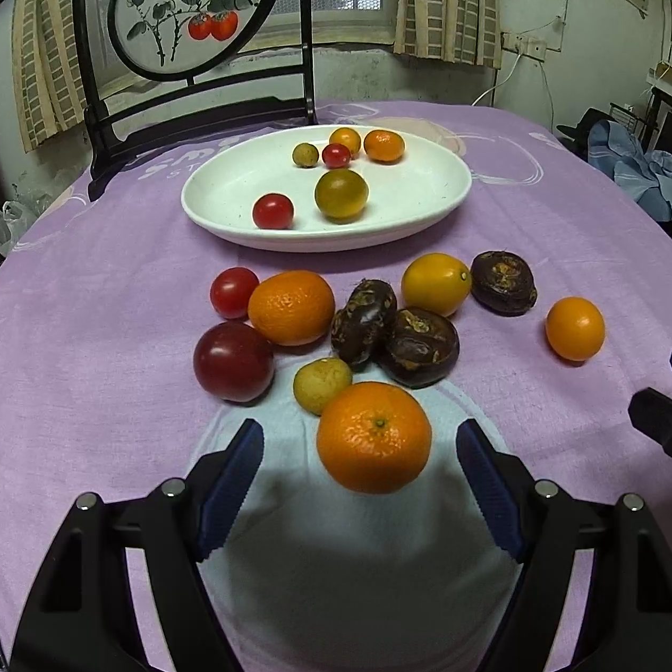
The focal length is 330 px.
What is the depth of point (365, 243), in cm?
20.0
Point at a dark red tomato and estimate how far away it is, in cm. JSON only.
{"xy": [232, 362], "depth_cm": 13.6}
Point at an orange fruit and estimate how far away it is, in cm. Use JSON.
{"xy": [575, 328], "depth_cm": 15.2}
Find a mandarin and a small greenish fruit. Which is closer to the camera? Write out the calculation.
Mandarin: at (373, 437), depth ≈ 11.0 cm
Small greenish fruit: at (323, 385), depth ≈ 13.9 cm
Comparison: 11.0 < 13.9
Closer to the camera: mandarin
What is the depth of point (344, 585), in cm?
10.3
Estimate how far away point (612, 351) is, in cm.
17.1
